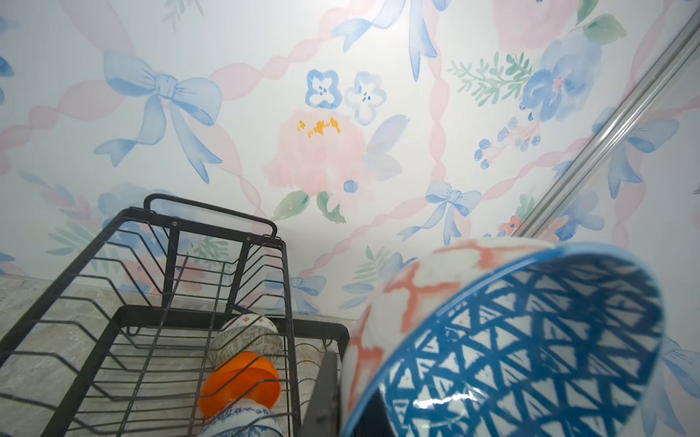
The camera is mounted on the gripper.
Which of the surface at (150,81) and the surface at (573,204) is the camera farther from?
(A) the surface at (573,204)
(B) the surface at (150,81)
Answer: A
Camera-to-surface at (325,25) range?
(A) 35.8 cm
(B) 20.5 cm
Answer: A
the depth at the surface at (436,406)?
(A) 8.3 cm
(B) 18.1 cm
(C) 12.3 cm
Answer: C
